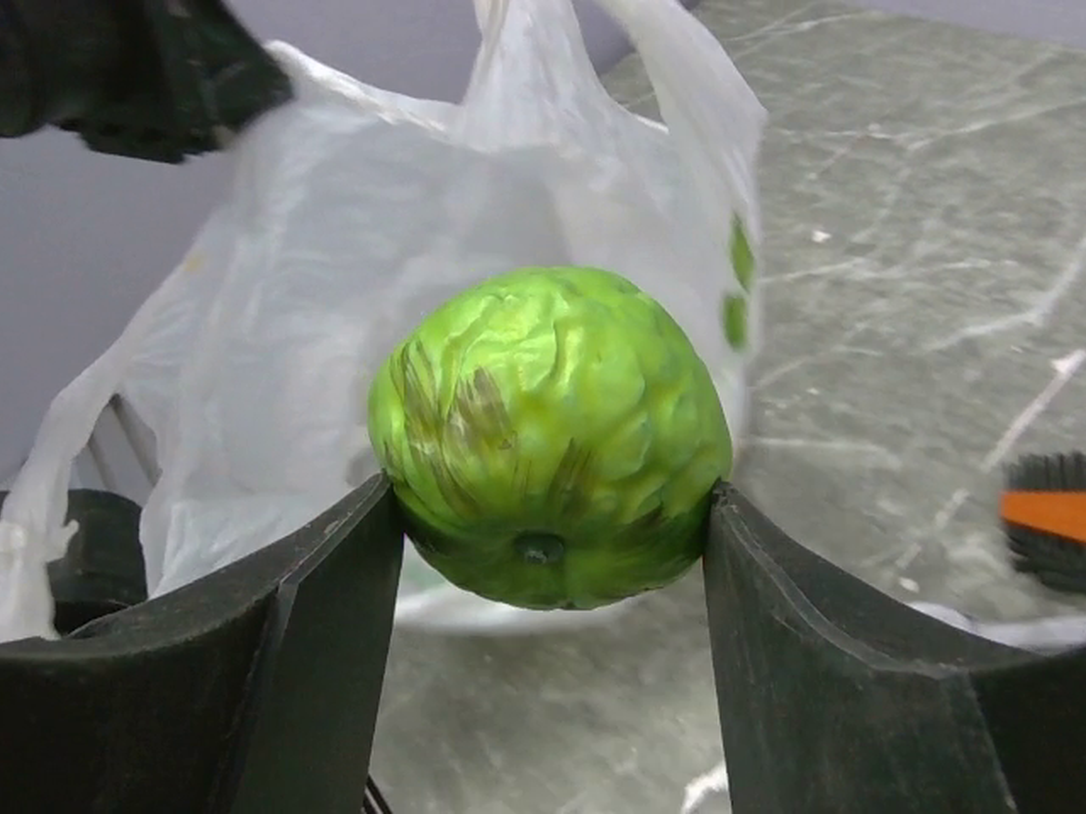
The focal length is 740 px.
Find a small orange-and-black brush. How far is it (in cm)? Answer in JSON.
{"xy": [1061, 518], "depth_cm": 34.5}
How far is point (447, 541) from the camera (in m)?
0.133
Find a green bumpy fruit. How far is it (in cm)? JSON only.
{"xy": [550, 433], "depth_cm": 12.1}
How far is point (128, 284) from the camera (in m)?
0.578
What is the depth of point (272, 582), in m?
0.091
